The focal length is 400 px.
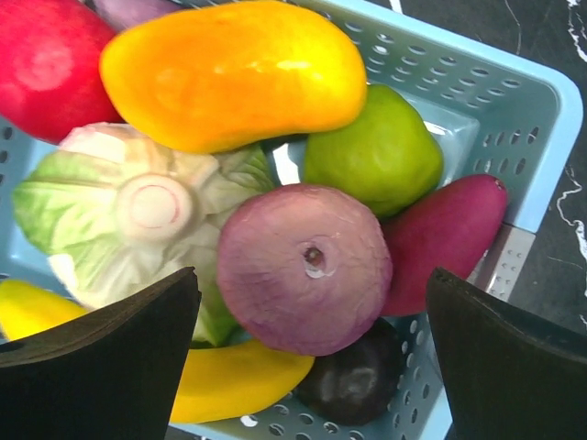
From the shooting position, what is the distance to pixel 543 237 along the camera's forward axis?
0.801 feet

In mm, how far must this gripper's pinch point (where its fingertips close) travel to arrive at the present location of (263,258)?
22

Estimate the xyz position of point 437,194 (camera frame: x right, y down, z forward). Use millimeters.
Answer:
(67, -12, 181)

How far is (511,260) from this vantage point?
16.7cm

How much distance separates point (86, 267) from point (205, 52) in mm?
107

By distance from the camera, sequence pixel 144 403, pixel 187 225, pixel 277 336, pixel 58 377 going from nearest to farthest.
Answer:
1. pixel 58 377
2. pixel 144 403
3. pixel 277 336
4. pixel 187 225

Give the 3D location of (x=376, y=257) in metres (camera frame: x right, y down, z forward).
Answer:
(0.035, 0.016, 0.166)

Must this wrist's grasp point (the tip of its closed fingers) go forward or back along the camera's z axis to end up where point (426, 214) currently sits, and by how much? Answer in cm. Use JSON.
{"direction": "forward", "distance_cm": 2.8}

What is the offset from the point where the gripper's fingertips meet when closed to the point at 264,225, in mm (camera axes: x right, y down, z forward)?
(-18, -18, 12)

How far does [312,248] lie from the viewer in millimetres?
160

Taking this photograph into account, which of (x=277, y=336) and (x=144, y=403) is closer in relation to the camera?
(x=144, y=403)

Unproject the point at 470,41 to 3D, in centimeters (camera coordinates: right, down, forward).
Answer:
(7.2, -7.3, 15.8)

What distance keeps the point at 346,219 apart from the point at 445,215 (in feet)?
0.142

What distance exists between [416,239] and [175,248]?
109 millimetres

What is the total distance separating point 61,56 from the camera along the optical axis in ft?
0.614

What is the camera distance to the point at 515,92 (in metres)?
0.175

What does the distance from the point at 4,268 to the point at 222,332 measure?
177mm

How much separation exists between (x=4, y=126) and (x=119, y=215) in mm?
123

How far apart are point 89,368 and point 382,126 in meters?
0.146

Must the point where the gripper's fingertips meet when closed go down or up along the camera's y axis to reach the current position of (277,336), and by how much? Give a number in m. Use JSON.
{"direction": "down", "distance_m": 0.027}

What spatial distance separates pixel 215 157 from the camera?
198mm

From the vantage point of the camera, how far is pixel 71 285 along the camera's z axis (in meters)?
0.185

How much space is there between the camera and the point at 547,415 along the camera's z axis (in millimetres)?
68

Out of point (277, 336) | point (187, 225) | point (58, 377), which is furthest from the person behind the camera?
point (187, 225)

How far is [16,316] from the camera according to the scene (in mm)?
182

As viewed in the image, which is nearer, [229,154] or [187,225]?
[187,225]

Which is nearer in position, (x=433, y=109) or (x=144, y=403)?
(x=144, y=403)
